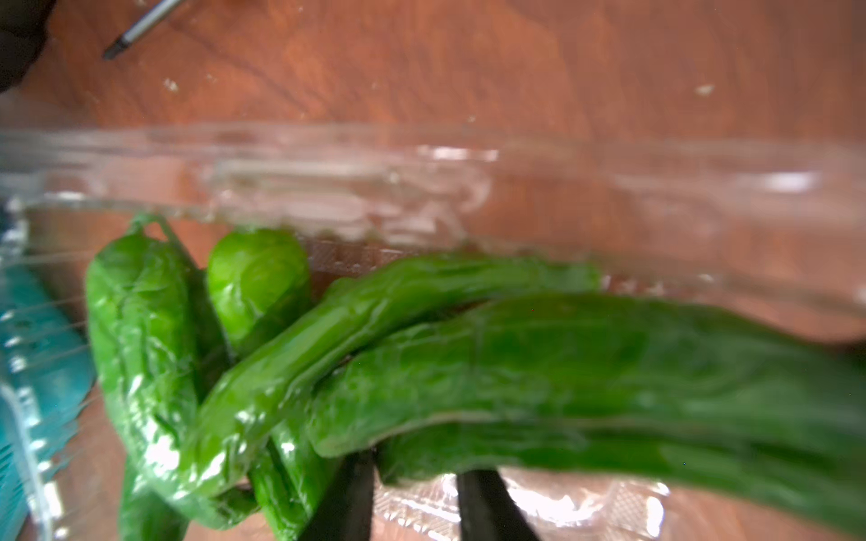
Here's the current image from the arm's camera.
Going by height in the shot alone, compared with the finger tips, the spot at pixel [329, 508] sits lower.
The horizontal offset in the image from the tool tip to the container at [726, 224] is 6.7cm right.
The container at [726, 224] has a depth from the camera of 6.7cm.
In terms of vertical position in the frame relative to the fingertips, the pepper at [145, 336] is further up.
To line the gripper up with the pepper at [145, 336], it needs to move 7.9cm left.
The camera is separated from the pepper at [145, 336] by 8.5cm.
